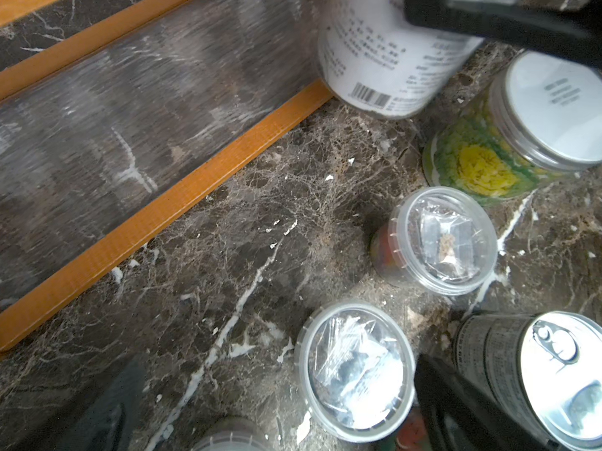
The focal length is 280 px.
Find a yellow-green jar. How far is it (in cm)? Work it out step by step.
Location: (541, 126)
Opposite edges: (496, 76), (540, 185)
Apparent size = √((540 − 496)² + (185 − 76)²) = 118 px
Actual size ≈ 8.0 cm
Distance = focal length × actual size ÷ apparent size = 280 × 8.0 ÷ 118 = 19.0 cm
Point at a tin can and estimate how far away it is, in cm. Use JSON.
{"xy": [547, 363], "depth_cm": 17.6}
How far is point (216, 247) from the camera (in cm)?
23.5
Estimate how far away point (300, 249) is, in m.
0.242
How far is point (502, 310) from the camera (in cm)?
24.5
